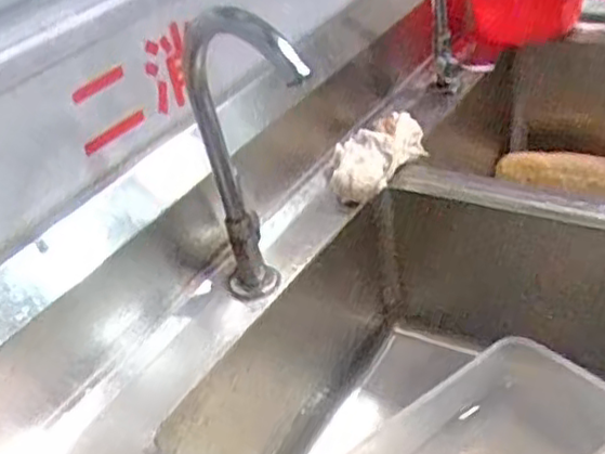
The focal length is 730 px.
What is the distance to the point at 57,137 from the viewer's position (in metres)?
0.63

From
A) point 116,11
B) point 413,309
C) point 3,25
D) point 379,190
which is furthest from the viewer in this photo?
point 413,309

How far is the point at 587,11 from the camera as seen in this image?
1.32 metres

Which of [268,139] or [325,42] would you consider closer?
[268,139]

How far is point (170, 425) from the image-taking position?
61.0cm

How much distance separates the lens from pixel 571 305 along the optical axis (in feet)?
2.58

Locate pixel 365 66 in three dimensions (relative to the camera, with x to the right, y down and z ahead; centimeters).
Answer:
(8.4, -21.3, 98.2)

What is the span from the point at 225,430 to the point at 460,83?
605 mm

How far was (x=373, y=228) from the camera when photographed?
2.794 feet

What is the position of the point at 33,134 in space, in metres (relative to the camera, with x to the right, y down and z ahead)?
(-0.218, -0.074, 0.614)

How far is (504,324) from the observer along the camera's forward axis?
86.5 cm

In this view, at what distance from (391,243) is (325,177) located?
0.11 metres

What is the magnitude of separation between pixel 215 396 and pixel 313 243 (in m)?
0.20

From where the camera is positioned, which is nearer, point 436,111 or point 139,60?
point 139,60

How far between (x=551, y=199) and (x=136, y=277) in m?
0.43

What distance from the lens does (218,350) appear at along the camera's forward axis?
2.459ft

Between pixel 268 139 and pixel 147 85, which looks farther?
pixel 268 139

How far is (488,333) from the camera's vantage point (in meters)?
0.88

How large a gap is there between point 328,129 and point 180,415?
0.42 m

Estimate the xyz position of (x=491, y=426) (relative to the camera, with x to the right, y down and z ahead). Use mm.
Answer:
(194, 204, 733)

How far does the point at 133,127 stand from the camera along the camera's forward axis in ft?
2.28

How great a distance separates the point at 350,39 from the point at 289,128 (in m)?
0.24

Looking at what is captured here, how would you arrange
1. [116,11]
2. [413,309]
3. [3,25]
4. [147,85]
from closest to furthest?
[3,25], [116,11], [147,85], [413,309]
